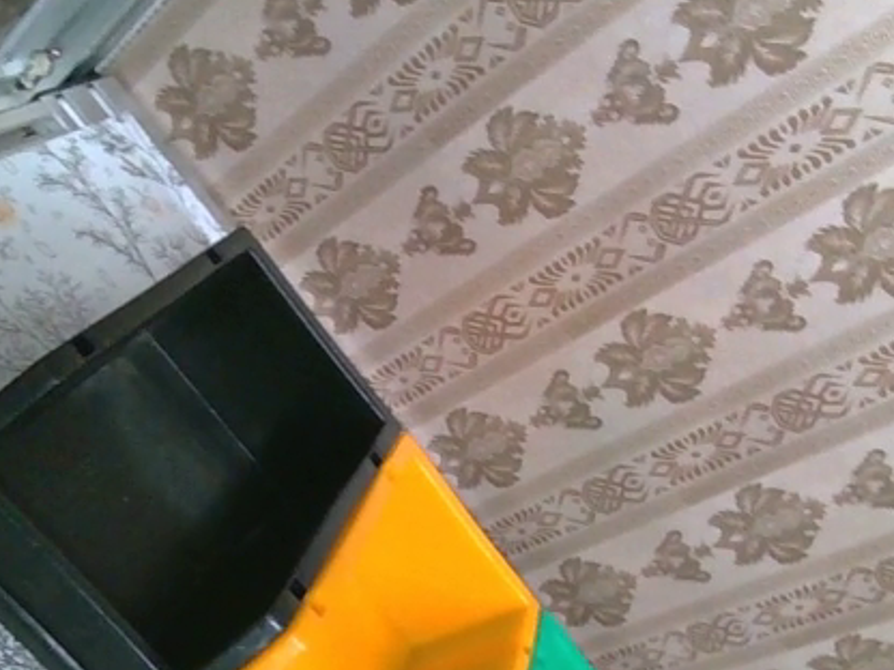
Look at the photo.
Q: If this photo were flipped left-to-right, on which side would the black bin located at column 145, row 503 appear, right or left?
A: Right.
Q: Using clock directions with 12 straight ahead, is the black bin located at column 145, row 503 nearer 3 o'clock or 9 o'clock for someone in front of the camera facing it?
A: 3 o'clock.
